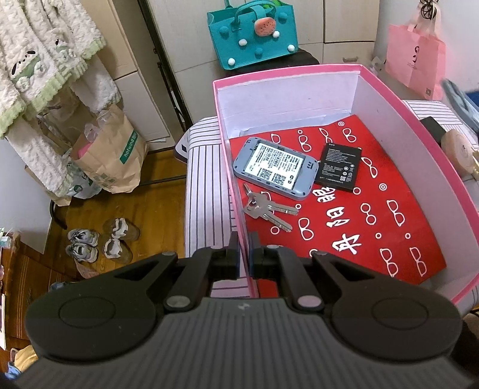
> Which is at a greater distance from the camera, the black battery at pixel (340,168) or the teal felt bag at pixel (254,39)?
the teal felt bag
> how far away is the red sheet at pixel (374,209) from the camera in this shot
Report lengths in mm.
about 218 mm
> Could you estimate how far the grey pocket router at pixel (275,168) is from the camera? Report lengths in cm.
about 26.7 cm
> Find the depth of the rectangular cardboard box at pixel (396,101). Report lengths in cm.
about 20.0 cm
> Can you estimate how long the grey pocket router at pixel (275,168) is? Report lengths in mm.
about 97 mm
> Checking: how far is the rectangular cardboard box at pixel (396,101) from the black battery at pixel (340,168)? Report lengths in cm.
about 10.8 cm
